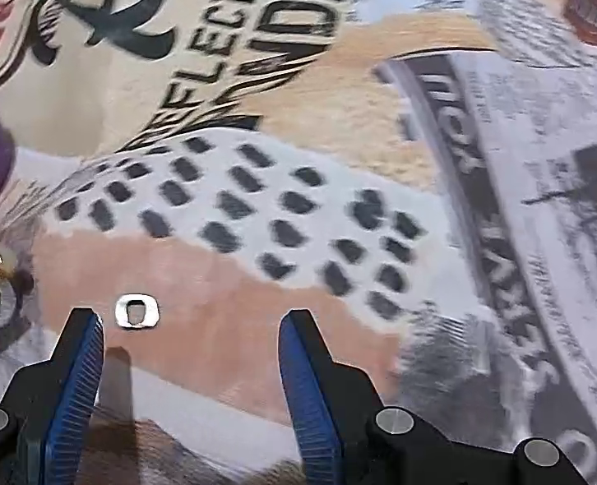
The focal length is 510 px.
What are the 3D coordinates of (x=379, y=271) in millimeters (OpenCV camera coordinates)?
(25, 9, 152)

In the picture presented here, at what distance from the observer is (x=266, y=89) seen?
195 mm

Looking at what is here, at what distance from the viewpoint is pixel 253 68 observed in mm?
231

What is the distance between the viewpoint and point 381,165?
16.9 cm

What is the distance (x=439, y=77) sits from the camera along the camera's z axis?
0.19 meters

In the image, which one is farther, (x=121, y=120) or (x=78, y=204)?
(x=121, y=120)

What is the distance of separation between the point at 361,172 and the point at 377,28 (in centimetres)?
9.7

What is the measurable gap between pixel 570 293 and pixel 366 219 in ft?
0.28

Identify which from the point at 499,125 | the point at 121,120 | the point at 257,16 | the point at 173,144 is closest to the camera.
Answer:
the point at 173,144

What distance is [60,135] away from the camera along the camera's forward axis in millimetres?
217

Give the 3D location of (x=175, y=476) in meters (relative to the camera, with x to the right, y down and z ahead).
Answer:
(-0.028, 0.059, 0.115)

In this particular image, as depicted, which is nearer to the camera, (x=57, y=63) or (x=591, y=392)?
(x=591, y=392)

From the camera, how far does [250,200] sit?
0.518 ft

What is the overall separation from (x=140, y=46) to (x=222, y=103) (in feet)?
0.22

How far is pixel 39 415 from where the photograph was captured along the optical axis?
0.248ft

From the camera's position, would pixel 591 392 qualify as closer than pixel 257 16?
Yes

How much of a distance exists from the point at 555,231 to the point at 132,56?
21.1 cm

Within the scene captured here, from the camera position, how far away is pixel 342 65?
19.6cm

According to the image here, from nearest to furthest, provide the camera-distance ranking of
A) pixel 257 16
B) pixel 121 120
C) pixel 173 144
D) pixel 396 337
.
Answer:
pixel 396 337 → pixel 173 144 → pixel 121 120 → pixel 257 16

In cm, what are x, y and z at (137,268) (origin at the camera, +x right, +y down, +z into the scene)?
(-4.7, 0.8, 14.4)

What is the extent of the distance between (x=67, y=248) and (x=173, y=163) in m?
0.04

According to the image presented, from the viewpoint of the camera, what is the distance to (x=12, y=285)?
138 mm

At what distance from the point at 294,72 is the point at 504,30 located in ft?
0.41
